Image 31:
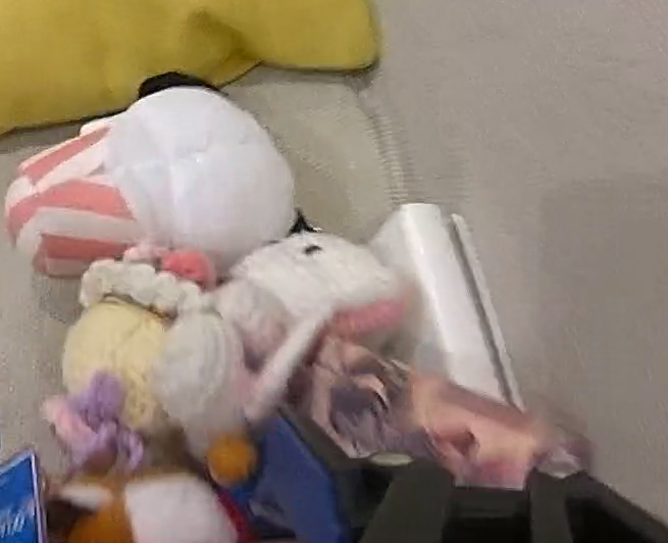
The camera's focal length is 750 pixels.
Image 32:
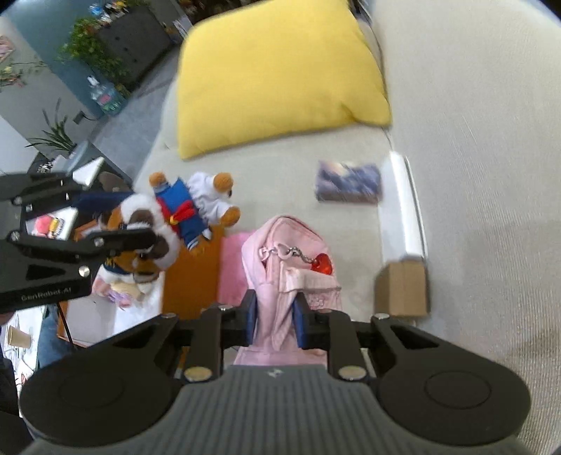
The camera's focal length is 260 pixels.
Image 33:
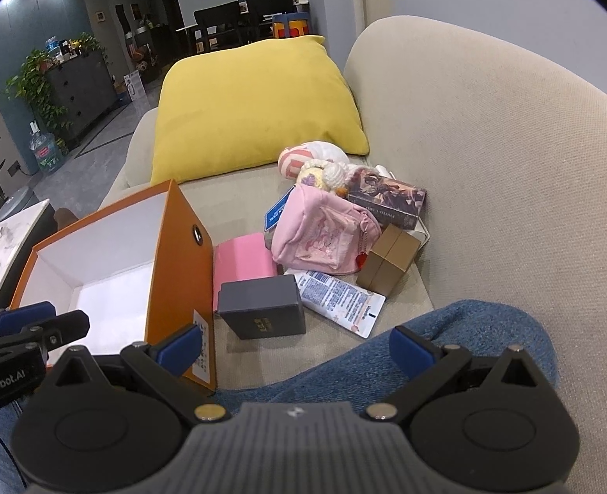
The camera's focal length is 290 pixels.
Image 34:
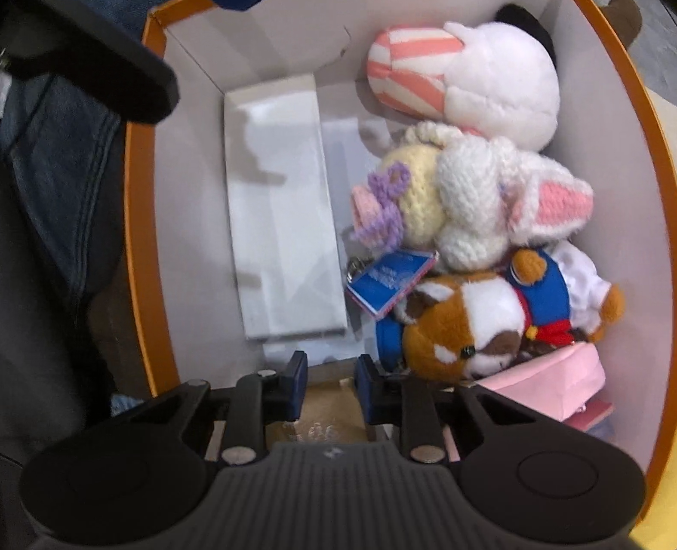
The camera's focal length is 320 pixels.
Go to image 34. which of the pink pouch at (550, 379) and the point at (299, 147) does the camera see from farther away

the point at (299, 147)

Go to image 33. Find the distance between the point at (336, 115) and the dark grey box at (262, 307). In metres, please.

0.422 m

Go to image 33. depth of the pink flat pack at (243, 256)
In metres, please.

0.370 m

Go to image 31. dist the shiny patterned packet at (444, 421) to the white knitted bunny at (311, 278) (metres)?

0.065 m

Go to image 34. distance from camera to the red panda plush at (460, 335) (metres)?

0.131 m

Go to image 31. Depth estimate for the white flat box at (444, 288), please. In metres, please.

0.277 m

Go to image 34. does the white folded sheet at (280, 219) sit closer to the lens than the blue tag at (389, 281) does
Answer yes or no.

no

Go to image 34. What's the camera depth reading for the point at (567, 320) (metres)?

0.125 m

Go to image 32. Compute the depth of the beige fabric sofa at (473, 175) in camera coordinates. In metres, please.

0.177 m

